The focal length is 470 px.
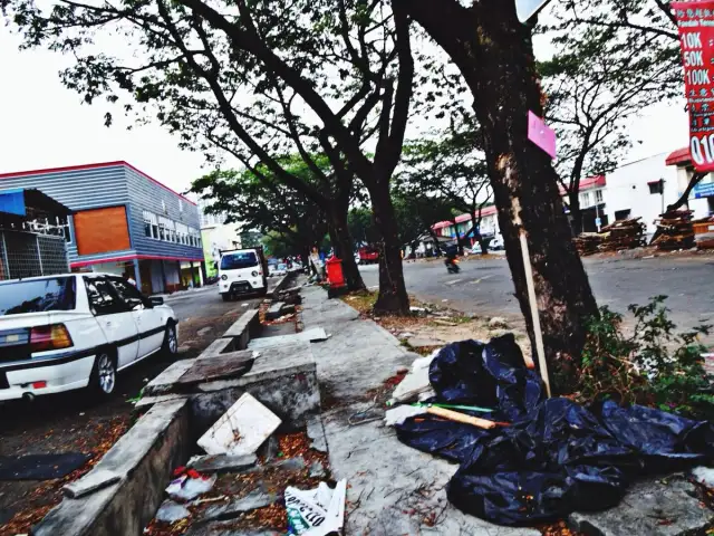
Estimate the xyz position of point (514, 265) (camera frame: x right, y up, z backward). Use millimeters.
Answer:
(1177, 21, -3512)

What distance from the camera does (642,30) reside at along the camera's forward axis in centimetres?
1448

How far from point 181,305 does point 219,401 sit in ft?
57.9

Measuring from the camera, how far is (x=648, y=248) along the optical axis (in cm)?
1877

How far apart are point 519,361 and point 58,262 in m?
14.3

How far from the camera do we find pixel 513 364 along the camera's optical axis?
11.2ft

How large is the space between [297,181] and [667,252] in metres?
13.3

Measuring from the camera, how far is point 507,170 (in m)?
3.41

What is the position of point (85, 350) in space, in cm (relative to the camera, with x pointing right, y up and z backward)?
(-283, -85, -490)

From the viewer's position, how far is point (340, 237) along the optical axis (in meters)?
15.4

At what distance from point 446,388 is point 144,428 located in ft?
6.85

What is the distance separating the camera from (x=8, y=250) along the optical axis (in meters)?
11.0

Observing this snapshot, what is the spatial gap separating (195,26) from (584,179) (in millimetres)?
46889

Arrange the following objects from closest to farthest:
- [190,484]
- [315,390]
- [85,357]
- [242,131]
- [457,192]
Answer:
[190,484] < [315,390] < [85,357] < [242,131] < [457,192]

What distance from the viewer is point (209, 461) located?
10.8 ft

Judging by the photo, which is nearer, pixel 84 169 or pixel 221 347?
pixel 221 347

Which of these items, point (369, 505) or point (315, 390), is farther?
point (315, 390)

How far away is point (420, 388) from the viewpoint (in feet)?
12.3

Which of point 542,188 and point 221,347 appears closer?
point 542,188

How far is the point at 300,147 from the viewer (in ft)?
52.5

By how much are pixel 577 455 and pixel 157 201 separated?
3456 cm

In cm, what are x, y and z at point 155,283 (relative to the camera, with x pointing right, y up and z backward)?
(-1409, -105, -3297)

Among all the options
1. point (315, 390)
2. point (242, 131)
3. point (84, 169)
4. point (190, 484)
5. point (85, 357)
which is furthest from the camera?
point (84, 169)
